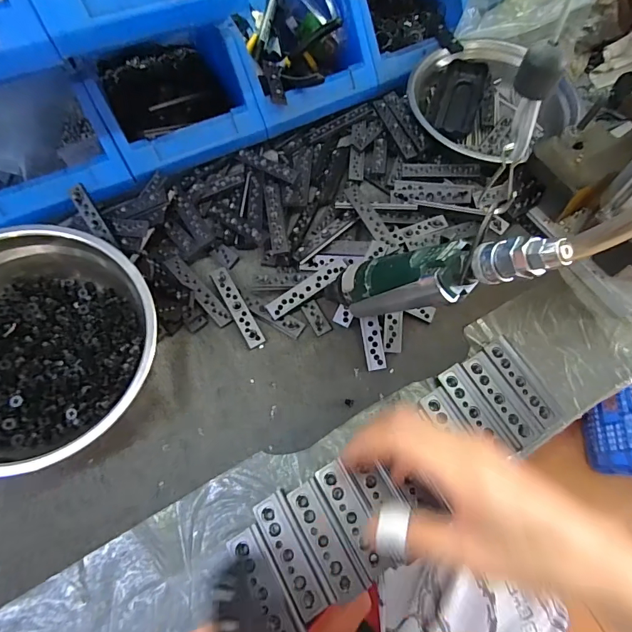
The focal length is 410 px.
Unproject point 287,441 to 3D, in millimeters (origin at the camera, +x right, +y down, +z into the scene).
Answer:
(-24, 110, 370)

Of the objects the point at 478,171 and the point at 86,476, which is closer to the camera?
the point at 86,476

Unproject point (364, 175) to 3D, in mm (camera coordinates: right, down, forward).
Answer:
(60, -170, 482)

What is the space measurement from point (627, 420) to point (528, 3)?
93.4 centimetres

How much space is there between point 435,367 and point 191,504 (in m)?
0.248

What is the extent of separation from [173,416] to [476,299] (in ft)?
1.028

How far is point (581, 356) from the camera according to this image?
1.288 ft

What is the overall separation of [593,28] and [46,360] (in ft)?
2.538

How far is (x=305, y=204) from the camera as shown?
46.2 cm

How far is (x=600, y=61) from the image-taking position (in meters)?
0.550

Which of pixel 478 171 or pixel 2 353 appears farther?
pixel 478 171

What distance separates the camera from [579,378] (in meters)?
0.388

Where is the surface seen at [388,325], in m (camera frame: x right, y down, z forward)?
(0.072, 0.008, 0.398)

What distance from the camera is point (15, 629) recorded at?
1.074ft

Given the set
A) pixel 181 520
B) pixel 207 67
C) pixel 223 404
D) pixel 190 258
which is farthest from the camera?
pixel 207 67

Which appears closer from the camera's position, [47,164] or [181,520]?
[181,520]

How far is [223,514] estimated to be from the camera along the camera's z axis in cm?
34.9

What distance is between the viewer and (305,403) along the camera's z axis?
384mm

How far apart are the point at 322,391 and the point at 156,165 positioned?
29.7cm

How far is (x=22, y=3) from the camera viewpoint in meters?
0.294

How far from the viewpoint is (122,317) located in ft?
1.288

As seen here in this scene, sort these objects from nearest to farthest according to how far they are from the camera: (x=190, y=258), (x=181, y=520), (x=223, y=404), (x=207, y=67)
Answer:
(x=181, y=520), (x=223, y=404), (x=190, y=258), (x=207, y=67)

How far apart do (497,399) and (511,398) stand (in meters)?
0.013
